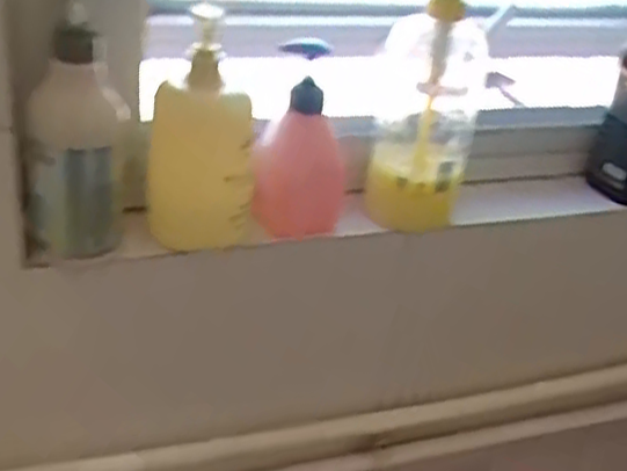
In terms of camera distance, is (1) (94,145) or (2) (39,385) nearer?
(1) (94,145)

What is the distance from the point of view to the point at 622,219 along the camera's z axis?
37.93 inches

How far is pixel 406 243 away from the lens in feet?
2.775

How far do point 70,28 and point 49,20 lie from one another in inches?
0.64

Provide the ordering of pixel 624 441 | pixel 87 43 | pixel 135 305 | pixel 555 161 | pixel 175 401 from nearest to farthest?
pixel 87 43
pixel 135 305
pixel 175 401
pixel 555 161
pixel 624 441

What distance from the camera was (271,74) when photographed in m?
0.907

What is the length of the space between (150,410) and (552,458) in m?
0.512

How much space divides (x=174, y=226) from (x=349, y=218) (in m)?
0.179

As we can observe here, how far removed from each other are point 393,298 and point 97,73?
1.458 feet

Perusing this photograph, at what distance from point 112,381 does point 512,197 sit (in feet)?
1.489

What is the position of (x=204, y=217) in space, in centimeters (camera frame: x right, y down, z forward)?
(-9.2, -1.5, 72.1)

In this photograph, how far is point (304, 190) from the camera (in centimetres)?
75.8

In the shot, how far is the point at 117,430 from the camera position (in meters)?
0.858

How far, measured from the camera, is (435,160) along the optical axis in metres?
0.781

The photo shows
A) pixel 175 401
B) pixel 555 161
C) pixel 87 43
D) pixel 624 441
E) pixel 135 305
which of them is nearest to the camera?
pixel 87 43

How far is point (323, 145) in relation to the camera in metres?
0.742

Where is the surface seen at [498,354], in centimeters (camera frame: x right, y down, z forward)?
(25.5, 16.3, 116.1)

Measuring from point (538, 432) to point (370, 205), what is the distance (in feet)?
1.241

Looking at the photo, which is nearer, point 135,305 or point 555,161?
point 135,305

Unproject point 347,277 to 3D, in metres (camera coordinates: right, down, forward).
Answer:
(0.035, 0.044, 0.884)

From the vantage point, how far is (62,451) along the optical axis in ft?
2.901

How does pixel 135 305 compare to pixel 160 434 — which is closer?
pixel 135 305

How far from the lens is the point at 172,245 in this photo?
740mm
